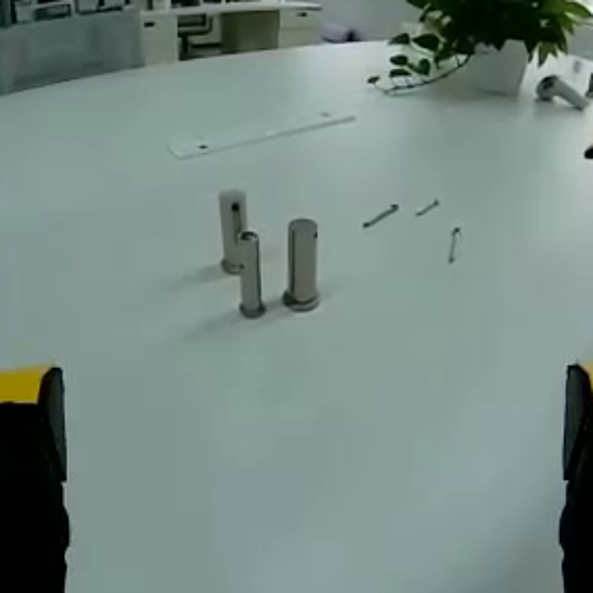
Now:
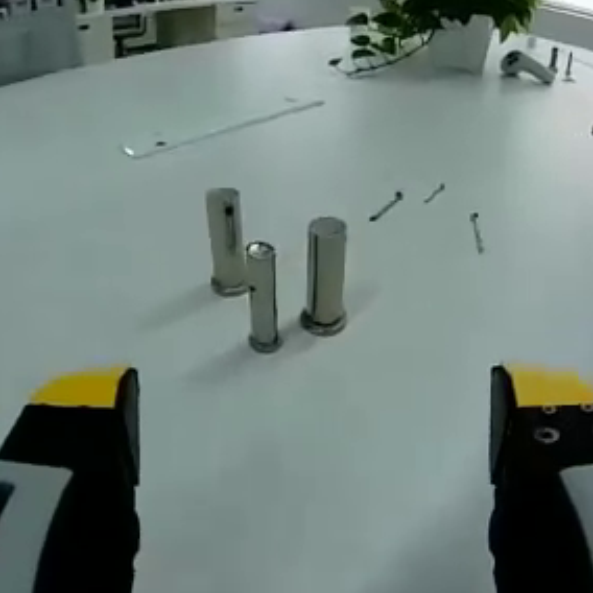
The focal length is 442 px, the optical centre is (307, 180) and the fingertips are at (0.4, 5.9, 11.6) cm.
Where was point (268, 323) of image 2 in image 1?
[254, 296]
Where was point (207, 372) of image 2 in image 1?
[200, 332]
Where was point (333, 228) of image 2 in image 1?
[308, 228]
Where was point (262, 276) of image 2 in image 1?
[247, 258]
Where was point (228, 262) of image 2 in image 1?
[234, 247]
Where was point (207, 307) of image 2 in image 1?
[214, 282]
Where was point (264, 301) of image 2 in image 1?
[250, 279]
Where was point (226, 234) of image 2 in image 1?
[233, 226]
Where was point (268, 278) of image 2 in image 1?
[253, 260]
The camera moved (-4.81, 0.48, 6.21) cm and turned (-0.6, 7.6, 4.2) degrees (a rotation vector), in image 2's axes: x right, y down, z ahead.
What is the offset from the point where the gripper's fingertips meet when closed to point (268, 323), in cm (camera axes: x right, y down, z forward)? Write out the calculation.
Match in image 1: (254, 296)
Lens distortion: small
With the camera's turn undone = (254, 296) rotated by (0.6, -7.6, -4.2) degrees = (202, 300)
Parallax in x = 202 - 268 = -66 px
Pixels from centre = 202 - 307 = -105 px
Depth = (focal length · move right - pixels from centre · move ahead) / parallax = (442 · (-4.81) - (-105) · 6.21) / (-66) = (-2126.02 - (-652.05)) / (-66) = -1473.97 / (-66) = 22.3 cm
Right of the camera ≈ -2.1 cm
Down from the camera ≈ 7.5 cm
From the fingertips = (right, down, depth) - fingertips = (-2.1, 7.5, 22.3) - (0.4, 5.9, 11.6) = (-2.5, 1.6, 10.7) cm
Is that point where the fingertips would close? no
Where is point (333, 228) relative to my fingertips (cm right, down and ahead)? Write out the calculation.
Match in image 1: (308, 228)
Lens distortion: small
With the camera's turn undone = (308, 228) rotated by (0.6, -7.6, -4.2) degrees = (253, 226)
Parallax in x = 253 - 333 = -80 px
Pixels from centre = 253 - 307 = -54 px
Depth = (focal length · move right - pixels from centre · move ahead) / parallax = (442 · (-4.81) - (-54) · 6.21) / (-80) = (-2126.02 - (-335.34)) / (-80) = -1790.68 / (-80) = 22.4 cm
Right of the camera = (x - centre x) · depth / focal length = (333 - 307) · 22.4 / 442 = 1.3 cm
Down from the camera = (y - centre y) · depth / focal length = (228 - 180) · 22.4 / 442 = 2.4 cm
From the fingertips = (right, down, depth) - fingertips = (1.3, 2.4, 22.4) - (0.4, 5.9, 11.6) = (0.9, -3.5, 10.8) cm
Is that point where the fingertips would close? no
